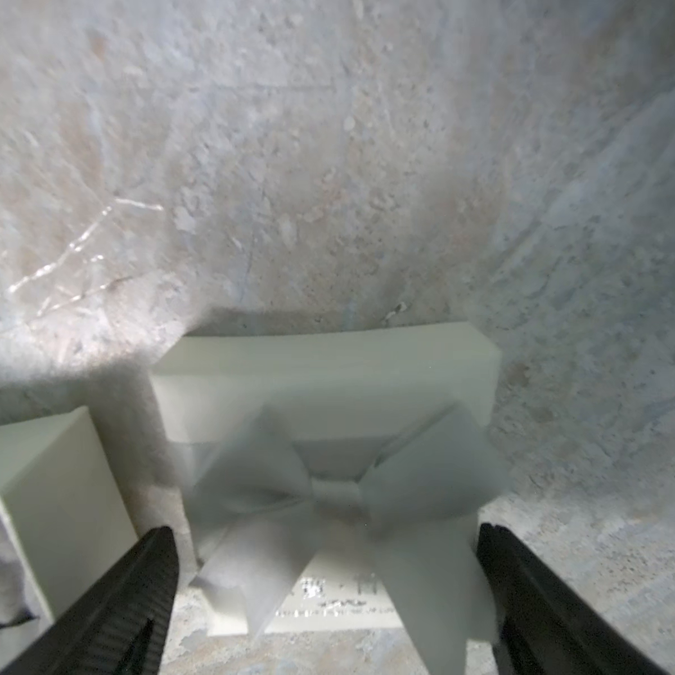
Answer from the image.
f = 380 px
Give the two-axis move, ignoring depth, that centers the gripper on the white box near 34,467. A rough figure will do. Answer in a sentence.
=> Shift 6 centimetres to the left and 3 centimetres up.
